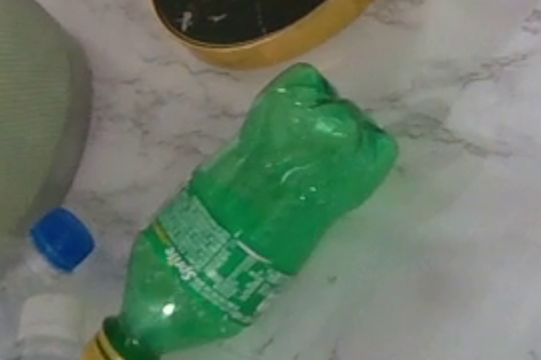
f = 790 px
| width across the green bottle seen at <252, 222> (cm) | 5.5 |
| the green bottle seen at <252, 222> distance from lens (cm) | 30.8 |
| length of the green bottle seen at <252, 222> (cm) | 14.2 |
